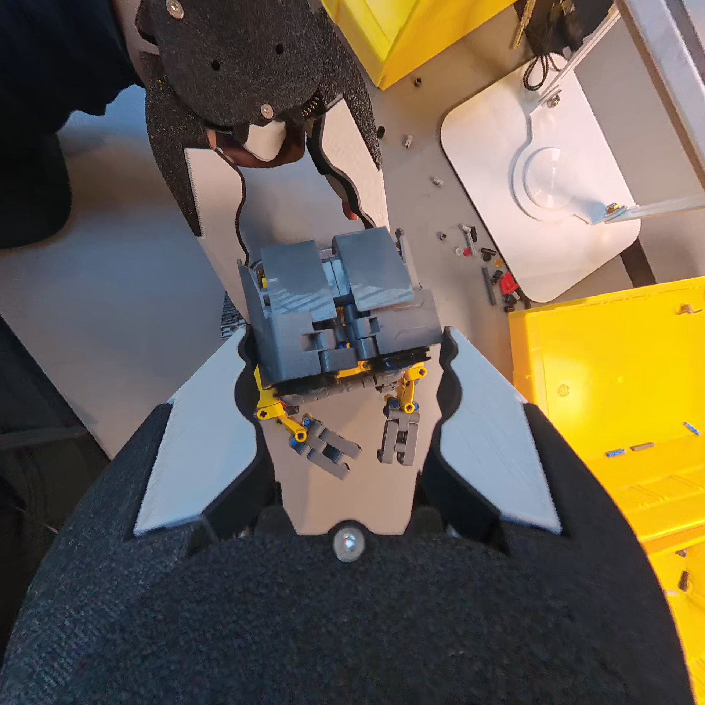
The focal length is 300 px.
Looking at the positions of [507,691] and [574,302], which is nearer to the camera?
[507,691]

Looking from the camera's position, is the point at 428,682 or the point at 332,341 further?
the point at 332,341

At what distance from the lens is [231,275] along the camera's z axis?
178 millimetres

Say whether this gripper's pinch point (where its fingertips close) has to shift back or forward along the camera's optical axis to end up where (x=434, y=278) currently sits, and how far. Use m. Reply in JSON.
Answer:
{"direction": "forward", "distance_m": 0.163}

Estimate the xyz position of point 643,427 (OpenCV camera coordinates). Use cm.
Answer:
(35.8, 9.2, 36.3)

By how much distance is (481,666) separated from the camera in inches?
1.54

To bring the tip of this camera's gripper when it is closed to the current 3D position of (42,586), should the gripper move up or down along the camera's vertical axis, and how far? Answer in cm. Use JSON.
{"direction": "down", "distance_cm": 5.4}

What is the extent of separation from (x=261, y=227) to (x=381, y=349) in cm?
23.2

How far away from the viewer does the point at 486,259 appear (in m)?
0.32

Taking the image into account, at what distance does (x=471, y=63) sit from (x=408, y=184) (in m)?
0.14

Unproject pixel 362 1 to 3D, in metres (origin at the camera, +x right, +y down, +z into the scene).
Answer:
(0.008, -0.281, 0.236)

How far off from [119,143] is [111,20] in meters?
0.14

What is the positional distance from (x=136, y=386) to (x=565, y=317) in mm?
459

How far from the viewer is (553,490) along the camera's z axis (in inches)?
2.53

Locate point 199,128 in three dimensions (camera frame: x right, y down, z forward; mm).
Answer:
(-73, -107, 142)

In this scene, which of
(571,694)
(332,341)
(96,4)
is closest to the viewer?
(571,694)

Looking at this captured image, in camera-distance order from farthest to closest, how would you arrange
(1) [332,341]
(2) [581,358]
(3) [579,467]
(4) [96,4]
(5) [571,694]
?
(2) [581,358] → (4) [96,4] → (1) [332,341] → (3) [579,467] → (5) [571,694]

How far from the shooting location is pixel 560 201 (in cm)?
31.7

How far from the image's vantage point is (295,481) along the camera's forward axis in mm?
311

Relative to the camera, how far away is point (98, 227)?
0.27 m

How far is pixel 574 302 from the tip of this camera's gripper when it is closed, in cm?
20.0

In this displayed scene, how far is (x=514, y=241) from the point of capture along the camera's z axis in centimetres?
32.2

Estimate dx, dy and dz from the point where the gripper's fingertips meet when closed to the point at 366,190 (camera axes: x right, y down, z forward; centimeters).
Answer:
(0.9, -8.6, 3.1)

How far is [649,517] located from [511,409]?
0.32 meters

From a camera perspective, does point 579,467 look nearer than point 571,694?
No

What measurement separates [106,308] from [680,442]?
0.65 m

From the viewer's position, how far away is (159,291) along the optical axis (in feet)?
0.92
